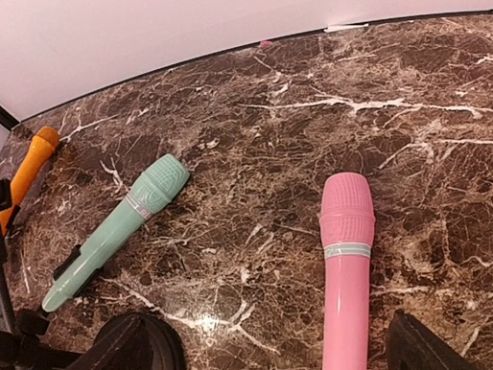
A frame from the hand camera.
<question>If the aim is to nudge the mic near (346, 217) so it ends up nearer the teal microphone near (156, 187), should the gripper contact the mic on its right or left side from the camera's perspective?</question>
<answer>right</answer>
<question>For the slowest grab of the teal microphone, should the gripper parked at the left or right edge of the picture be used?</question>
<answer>right</answer>
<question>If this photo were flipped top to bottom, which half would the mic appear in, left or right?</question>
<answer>right</answer>
